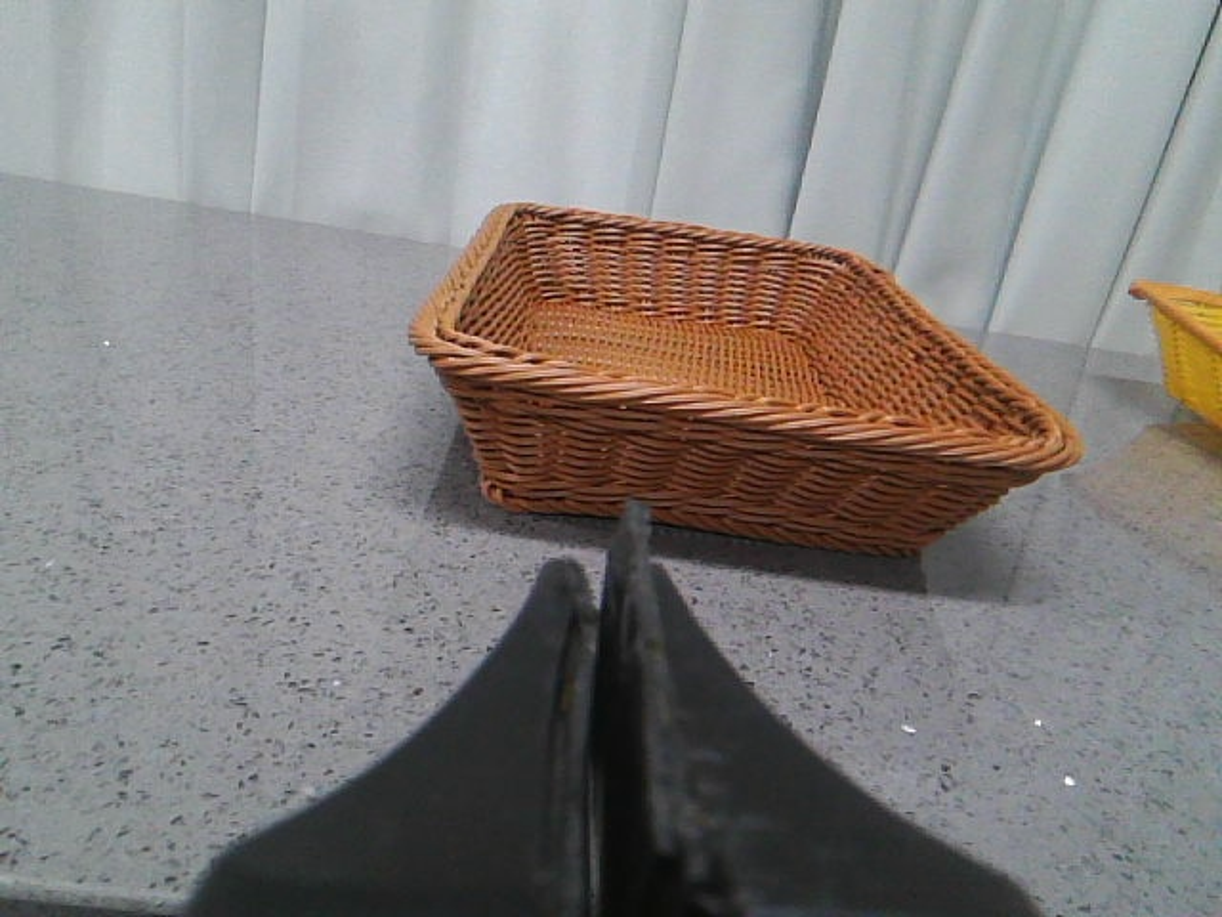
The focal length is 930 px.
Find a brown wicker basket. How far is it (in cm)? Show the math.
Location: (726, 461)
Edge pixels: (411, 343), (1073, 426)
Size in the image = sqrt((1073 - 411)**2 + (426 - 343)**2) = 667 px
True size ~ 24.0 cm
Distance = focal length * true size / size in the image = 930 * 24.0 / 667 = 33.5 cm
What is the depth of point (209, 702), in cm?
23.5
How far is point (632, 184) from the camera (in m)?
0.755
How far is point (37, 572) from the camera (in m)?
0.273
